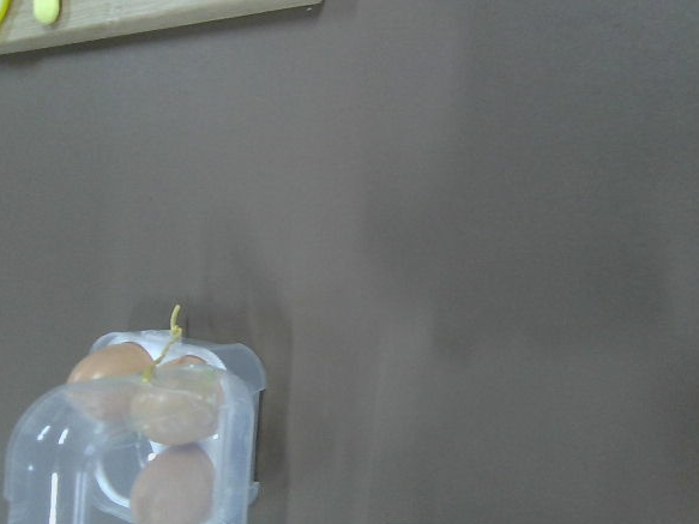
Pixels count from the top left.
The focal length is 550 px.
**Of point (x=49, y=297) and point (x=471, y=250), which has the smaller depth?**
point (x=471, y=250)

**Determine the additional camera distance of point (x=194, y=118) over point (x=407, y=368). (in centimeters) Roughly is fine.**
6

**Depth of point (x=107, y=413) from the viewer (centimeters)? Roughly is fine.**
28

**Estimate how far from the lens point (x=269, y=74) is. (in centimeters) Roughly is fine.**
31

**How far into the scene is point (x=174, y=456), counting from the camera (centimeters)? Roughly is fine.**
27

